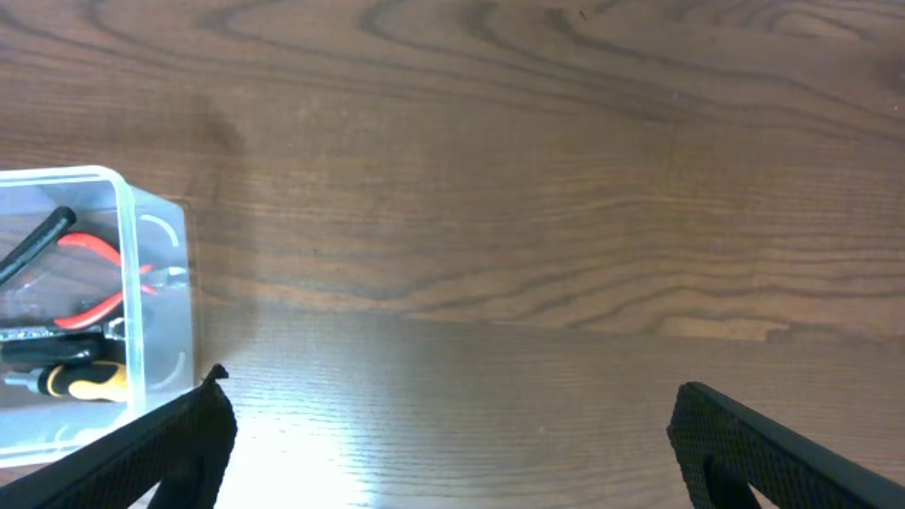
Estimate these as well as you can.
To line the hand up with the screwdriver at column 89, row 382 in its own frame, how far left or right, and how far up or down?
left 27.8cm and down 16.5cm
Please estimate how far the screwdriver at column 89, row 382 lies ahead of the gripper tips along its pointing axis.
roughly 20.3cm
